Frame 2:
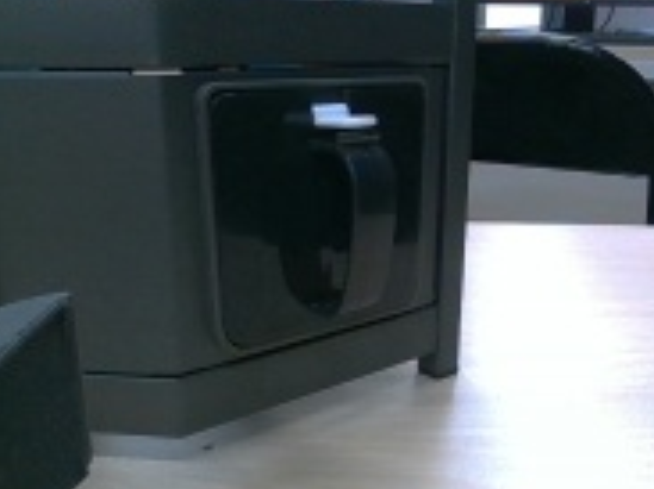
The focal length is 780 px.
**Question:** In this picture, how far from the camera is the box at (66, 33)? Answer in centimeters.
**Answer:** 19.9 cm

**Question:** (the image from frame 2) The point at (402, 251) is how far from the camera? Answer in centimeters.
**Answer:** 25.6 cm

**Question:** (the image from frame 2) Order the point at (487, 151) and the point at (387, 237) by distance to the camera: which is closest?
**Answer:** the point at (387, 237)

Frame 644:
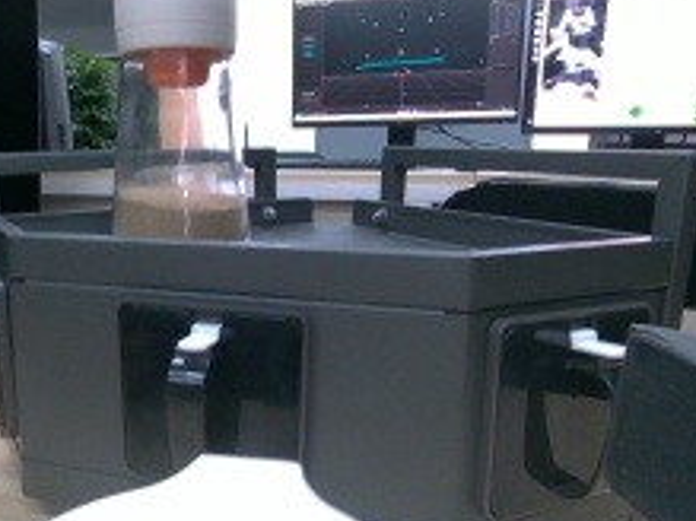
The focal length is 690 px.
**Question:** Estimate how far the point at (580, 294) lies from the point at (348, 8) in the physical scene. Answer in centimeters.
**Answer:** 185.3 cm

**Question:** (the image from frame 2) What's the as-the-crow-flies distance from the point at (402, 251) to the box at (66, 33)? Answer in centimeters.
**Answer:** 11.9 cm

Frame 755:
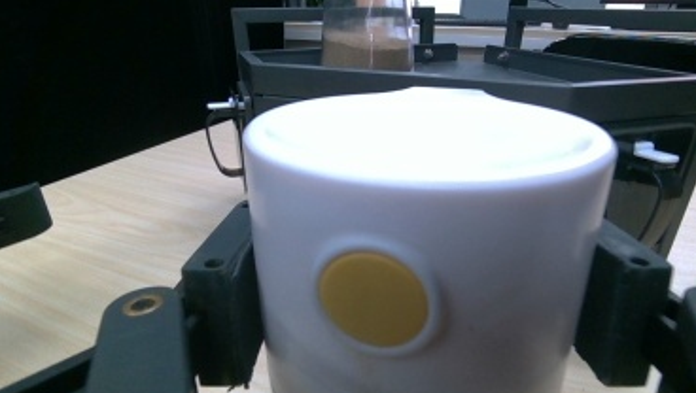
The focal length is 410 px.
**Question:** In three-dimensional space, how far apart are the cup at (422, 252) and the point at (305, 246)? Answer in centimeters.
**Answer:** 1.8 cm

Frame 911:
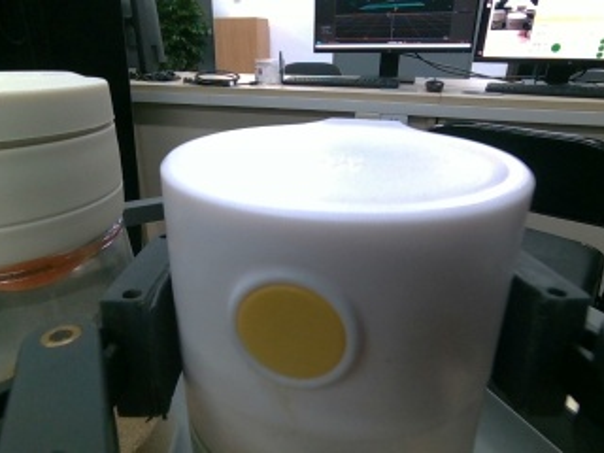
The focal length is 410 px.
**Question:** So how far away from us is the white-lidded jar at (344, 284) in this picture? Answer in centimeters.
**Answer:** 5.8 cm

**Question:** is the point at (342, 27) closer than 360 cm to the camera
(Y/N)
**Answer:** Y

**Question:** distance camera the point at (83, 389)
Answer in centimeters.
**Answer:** 5.6 cm

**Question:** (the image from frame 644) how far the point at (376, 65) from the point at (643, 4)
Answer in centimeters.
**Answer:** 62.4 cm

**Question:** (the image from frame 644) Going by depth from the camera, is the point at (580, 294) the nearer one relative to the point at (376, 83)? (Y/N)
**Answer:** Y

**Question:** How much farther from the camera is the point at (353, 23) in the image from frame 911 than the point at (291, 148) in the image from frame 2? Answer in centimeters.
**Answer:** 137.9 cm

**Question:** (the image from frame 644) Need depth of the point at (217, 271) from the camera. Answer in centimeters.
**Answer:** 22.0 cm

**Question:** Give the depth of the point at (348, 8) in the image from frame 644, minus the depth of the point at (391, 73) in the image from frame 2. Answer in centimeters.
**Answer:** 170.8 cm

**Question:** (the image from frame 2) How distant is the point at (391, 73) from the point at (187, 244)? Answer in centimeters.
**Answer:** 8.3 cm

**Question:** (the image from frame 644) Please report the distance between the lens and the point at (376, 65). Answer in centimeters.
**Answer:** 196.0 cm

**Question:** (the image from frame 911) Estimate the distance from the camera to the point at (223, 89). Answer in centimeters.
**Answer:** 144.6 cm

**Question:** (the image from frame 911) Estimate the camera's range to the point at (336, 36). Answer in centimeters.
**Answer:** 163.4 cm

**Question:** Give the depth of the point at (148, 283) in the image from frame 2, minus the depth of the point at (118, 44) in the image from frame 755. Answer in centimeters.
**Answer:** -121.2 cm

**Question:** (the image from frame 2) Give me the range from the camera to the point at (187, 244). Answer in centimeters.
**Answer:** 20.7 cm

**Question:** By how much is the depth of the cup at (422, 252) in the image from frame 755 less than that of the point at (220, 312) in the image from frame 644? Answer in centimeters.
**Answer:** 16.5 cm

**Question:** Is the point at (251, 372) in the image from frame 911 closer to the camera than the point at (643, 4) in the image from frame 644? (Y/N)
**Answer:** Y

